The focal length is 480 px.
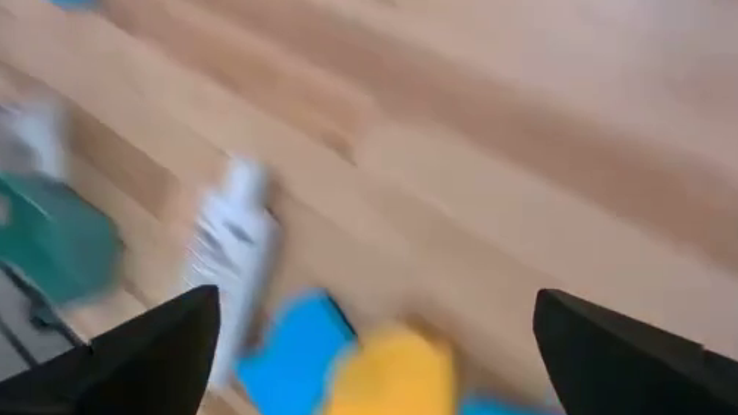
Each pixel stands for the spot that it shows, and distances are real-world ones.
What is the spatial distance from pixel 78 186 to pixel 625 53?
47.3cm

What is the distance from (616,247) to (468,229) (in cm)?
7.7

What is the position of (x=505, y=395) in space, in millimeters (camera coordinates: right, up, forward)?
(81, -112, 286)

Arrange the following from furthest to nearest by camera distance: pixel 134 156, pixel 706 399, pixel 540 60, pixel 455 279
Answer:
pixel 134 156
pixel 455 279
pixel 540 60
pixel 706 399

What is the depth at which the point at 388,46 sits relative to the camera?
301 mm

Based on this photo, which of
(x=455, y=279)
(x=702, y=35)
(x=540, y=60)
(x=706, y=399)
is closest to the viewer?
(x=706, y=399)

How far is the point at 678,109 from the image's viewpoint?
0.783ft

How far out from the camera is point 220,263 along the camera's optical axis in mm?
339

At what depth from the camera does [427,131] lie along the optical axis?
0.29 meters

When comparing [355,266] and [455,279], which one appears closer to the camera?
[455,279]

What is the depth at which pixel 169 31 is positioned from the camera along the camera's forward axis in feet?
1.26

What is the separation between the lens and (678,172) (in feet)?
0.79

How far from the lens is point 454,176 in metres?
0.29

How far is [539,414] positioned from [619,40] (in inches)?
8.12

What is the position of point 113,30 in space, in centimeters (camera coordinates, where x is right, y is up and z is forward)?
(-22.9, 15.9, 41.4)

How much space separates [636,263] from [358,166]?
167mm

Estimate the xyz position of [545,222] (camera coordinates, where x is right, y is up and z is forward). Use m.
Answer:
(0.096, -0.008, 0.269)

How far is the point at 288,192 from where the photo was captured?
13.58 inches

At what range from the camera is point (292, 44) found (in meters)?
0.33

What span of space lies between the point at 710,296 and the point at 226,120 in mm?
322

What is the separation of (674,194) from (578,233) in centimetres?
4.6

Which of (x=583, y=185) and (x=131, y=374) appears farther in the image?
(x=583, y=185)

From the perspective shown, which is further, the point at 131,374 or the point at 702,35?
the point at 702,35
